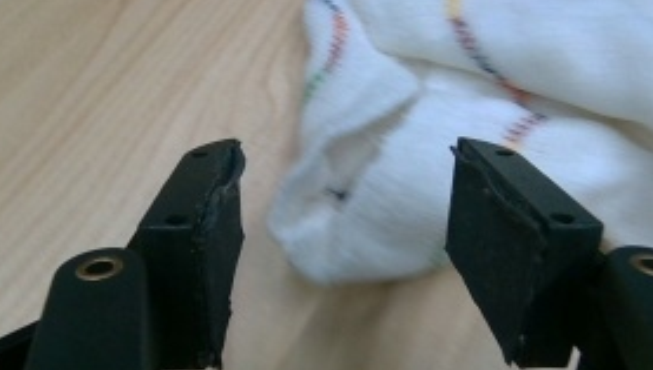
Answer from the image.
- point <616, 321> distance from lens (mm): 62
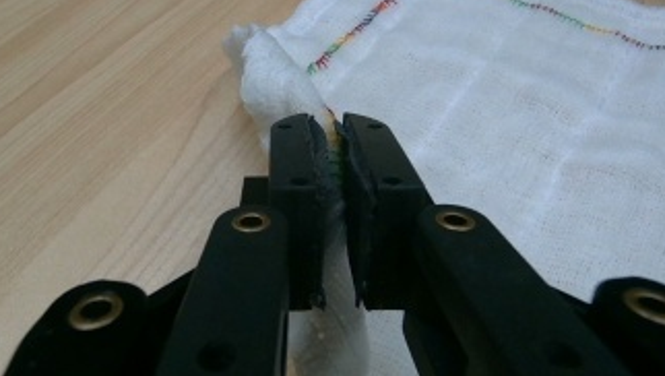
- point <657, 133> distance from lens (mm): 189
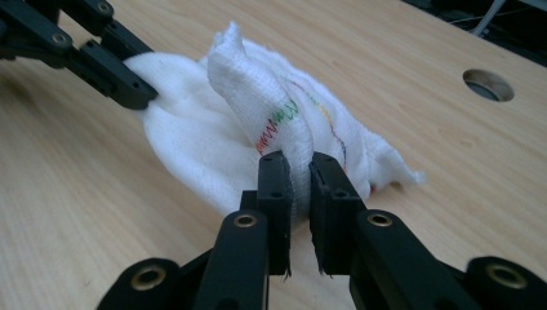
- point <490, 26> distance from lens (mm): 1644
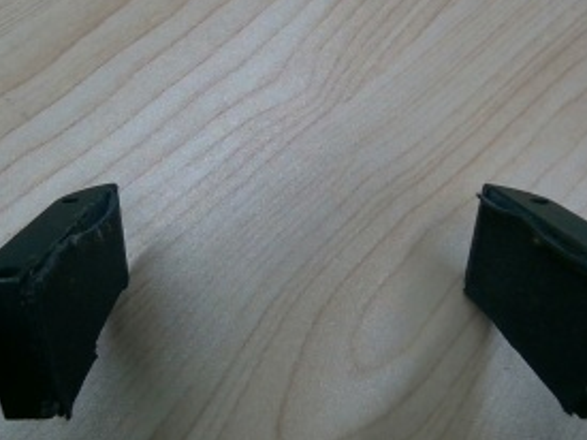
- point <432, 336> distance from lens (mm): 100
